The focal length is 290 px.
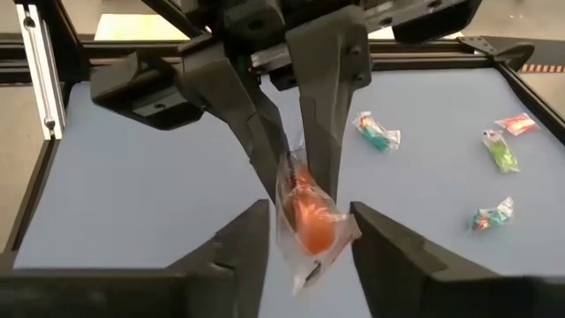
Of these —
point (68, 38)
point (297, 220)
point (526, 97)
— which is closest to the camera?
point (297, 220)

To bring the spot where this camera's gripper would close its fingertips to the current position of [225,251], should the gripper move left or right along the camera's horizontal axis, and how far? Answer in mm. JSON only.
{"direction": "left", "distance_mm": 24}

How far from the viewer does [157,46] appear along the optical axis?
449mm

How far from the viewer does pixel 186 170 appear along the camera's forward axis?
340 mm

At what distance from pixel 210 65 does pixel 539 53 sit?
329.9cm

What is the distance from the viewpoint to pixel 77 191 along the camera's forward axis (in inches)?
12.12

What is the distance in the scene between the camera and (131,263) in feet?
0.893

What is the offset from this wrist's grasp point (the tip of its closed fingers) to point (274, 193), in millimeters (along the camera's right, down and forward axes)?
(-15, -5, 11)

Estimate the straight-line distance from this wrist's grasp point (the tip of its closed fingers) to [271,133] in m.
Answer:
0.041

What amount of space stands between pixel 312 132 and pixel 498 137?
16.88 inches

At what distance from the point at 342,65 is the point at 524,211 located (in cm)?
38.8

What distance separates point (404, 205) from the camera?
34.9 cm

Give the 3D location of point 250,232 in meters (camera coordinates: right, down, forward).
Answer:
(-0.009, 0.019, 0.076)

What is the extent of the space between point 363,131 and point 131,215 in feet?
1.011

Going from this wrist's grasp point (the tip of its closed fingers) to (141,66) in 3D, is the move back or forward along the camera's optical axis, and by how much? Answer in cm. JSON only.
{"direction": "forward", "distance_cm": 2.1}

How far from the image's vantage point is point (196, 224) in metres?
0.303

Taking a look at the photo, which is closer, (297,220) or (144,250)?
(297,220)

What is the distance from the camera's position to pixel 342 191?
351 mm

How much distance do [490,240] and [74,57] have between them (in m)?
0.574

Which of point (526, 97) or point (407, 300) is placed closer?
point (407, 300)

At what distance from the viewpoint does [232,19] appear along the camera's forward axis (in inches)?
4.63

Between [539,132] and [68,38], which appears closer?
[68,38]

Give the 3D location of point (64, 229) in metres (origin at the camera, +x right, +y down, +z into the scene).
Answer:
(-0.220, 0.068, 0.283)

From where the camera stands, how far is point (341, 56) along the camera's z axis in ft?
0.376

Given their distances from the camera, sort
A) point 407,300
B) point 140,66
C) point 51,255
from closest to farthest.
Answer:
point 407,300 → point 140,66 → point 51,255

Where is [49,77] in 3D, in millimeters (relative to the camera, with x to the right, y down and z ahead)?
(-282, -100, 340)

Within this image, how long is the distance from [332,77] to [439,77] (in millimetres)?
497
